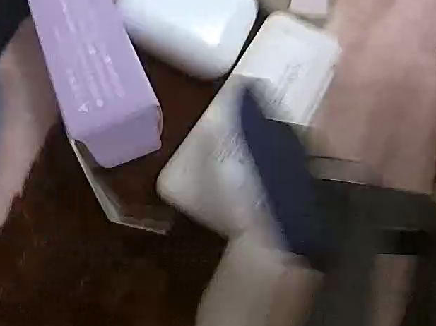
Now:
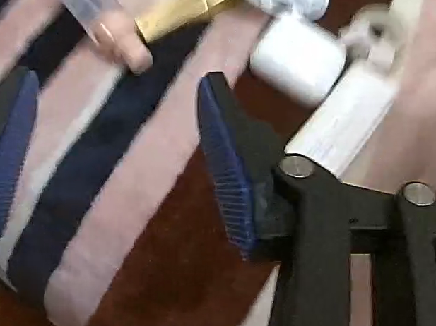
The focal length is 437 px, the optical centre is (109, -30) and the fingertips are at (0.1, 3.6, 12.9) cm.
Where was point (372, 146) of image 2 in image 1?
[318, 125]
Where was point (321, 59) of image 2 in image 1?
[221, 10]
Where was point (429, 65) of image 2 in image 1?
[376, 13]
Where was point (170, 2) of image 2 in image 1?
out of view
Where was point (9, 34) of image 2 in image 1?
out of view
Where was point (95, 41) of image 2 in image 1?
out of view
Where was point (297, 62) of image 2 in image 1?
[187, 16]
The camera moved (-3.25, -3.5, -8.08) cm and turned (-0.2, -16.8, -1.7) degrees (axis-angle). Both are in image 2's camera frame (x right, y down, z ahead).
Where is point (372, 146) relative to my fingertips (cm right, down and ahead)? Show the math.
In image 1: (318, 125)
Lens distortion: too large to triangulate
Depth by eye ≈ 19.4 cm
Right of the camera ≈ 14.4 cm
Down from the camera ≈ 9.7 cm
From the fingertips = (right, down, depth) − fingertips = (14.4, 9.7, 19.4) − (0.1, 3.6, 12.9) = (14.3, 6.1, 6.5) cm
Between the fingers? no
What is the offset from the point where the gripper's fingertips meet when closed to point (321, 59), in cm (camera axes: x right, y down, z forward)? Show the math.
In image 1: (221, 10)
Lens distortion: too large to triangulate
Depth by eye ≈ 22.7 cm
Right of the camera ≈ 12.2 cm
Down from the camera ≈ 5.1 cm
From the fingertips = (right, down, depth) − fingertips = (12.2, 5.1, 22.7) − (0.1, 3.6, 12.9) = (12.1, 1.5, 9.8) cm
Between the fingers? no
